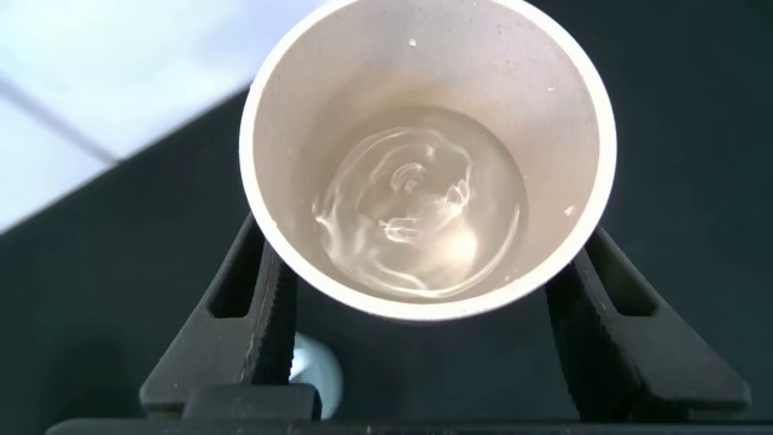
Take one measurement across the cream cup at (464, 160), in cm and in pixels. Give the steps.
True size ≈ 7.4 cm
Opposite edges: (240, 160), (615, 160)
Size in the image = 615 - 240 = 375 px
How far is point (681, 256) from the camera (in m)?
0.30
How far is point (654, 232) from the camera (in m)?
0.31
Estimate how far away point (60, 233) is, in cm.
35.3
